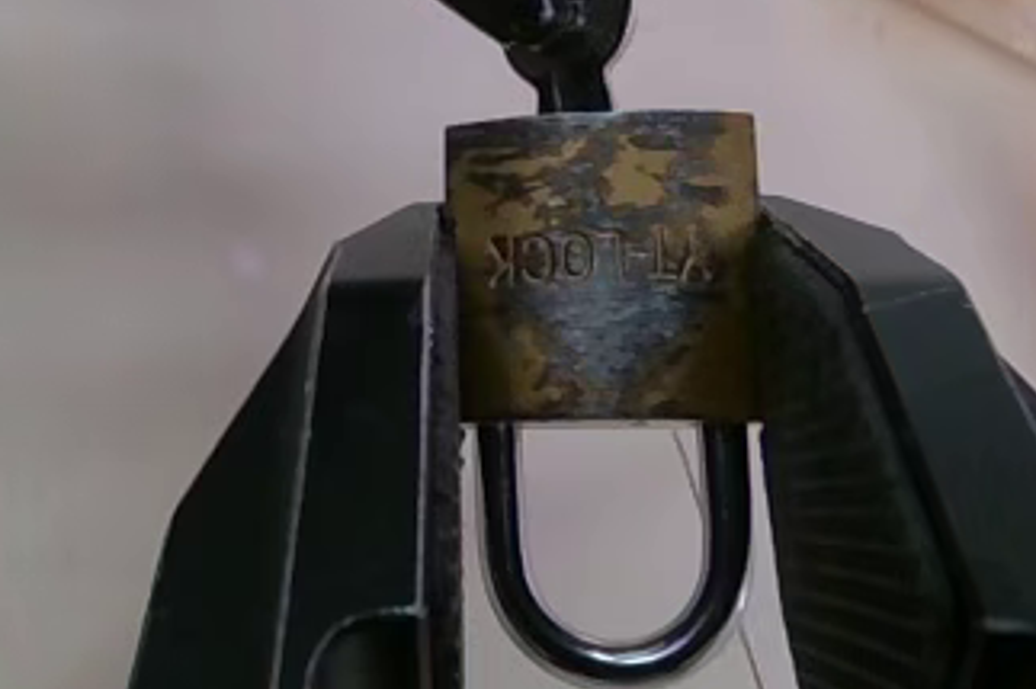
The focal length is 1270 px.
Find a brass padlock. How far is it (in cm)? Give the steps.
Location: (601, 261)
Edge pixels: (598, 419), (602, 115)
Span in pixels = √((602 - 598)² + (419 - 115)²) = 304 px
Physical span ≈ 2.3 cm
Distance = focal length · physical span / span in pixels = 1270 · 2.3 / 304 = 9.6 cm
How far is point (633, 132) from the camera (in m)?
0.097
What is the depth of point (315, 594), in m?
0.060
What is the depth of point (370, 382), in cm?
7.1
